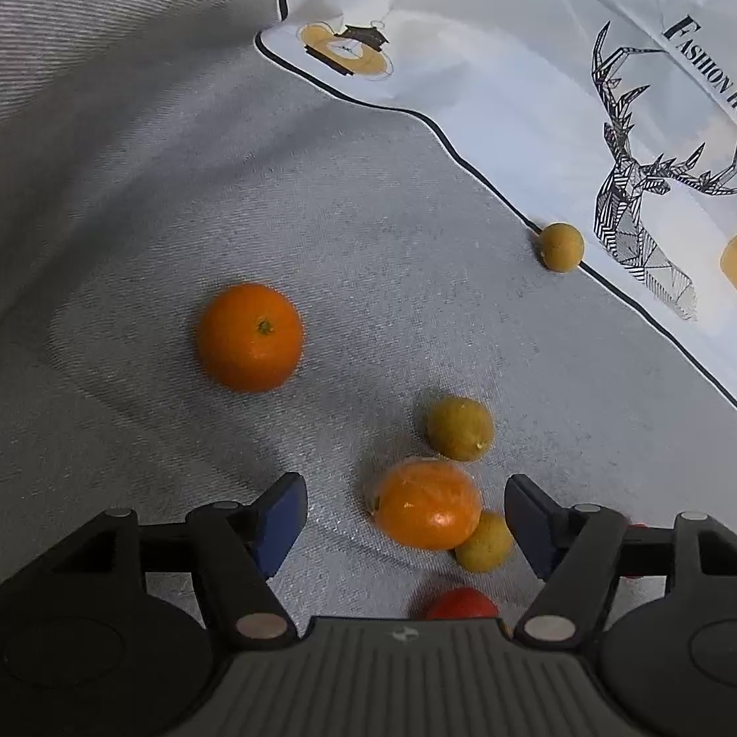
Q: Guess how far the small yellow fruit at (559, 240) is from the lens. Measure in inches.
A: Approximately 10.3 inches.
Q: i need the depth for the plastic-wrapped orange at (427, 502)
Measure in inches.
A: Approximately 6.7 inches.
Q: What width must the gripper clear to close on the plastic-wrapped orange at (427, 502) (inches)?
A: Approximately 1.6 inches.
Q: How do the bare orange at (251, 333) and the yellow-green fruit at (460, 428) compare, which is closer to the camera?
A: The bare orange.
